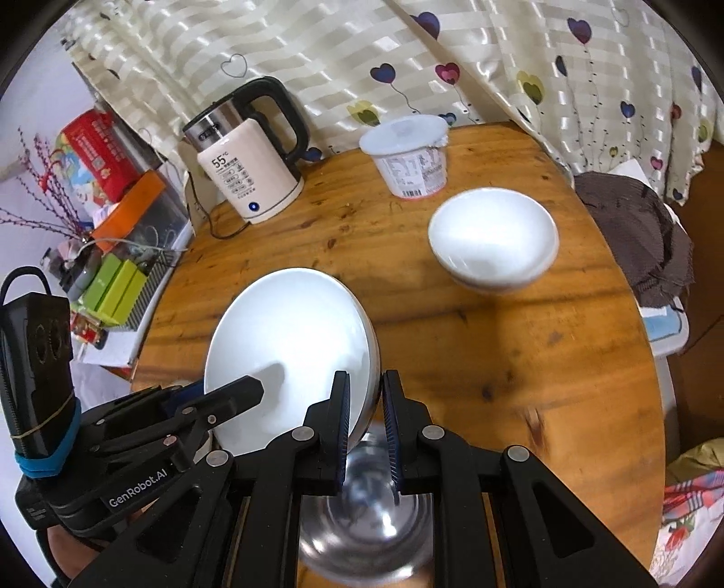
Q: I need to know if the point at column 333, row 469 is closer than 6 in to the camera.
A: yep
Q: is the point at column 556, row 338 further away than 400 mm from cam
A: nope
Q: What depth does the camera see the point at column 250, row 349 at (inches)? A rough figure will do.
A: Roughly 7 in from the viewpoint.
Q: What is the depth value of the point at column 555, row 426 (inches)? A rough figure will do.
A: It's 6 in away.
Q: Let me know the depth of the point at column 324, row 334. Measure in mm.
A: Looks like 163 mm.
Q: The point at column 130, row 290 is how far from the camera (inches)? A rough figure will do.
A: About 20 in from the camera.
